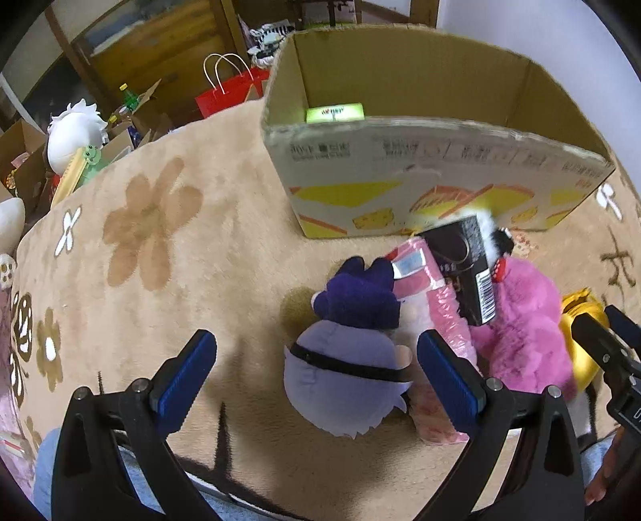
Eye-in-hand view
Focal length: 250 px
The camera sees the red paper bag seen at <228, 94> at a depth of 53 cm.
In camera coordinates, the purple plush seen at <344, 356> has a depth of 11 cm.
The black box seen at <468, 264> sits 12 cm from the camera.
distance from the purple plush seen at <344, 356> to the pink wrapped packet seen at <440, 304> is roughly 6 cm
The Euclidean distance from the pink plush seen at <525, 324> to the point at <457, 235> measures 7 cm.
The direct distance between the black box seen at <468, 264> and the red paper bag seen at <228, 94> works out to 70 cm.
